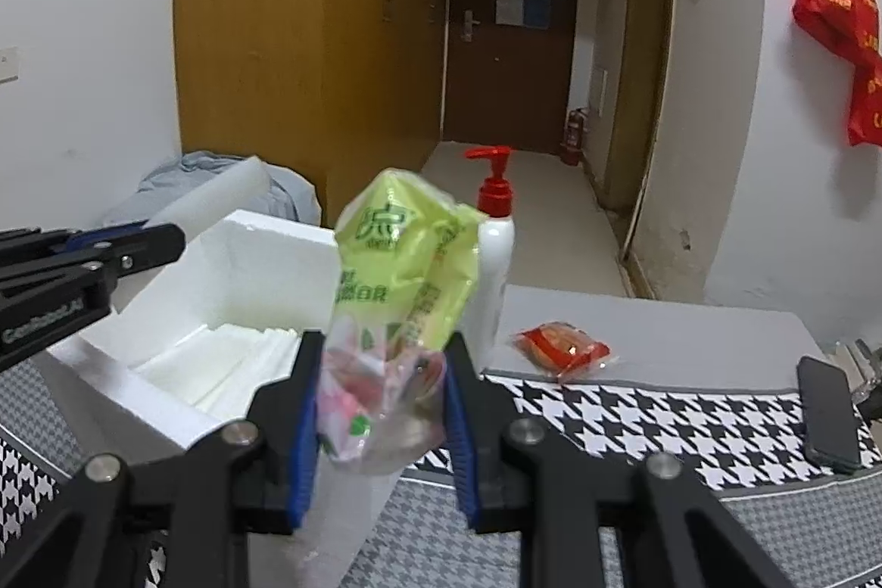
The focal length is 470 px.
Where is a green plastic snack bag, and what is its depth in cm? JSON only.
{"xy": [409, 244], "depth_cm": 10.6}
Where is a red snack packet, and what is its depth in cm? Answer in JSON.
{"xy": [556, 346], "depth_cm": 39.7}
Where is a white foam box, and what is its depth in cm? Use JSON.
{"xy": [257, 272], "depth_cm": 31.0}
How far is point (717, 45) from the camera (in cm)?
115.1
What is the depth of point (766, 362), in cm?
37.0
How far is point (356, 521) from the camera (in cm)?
21.4
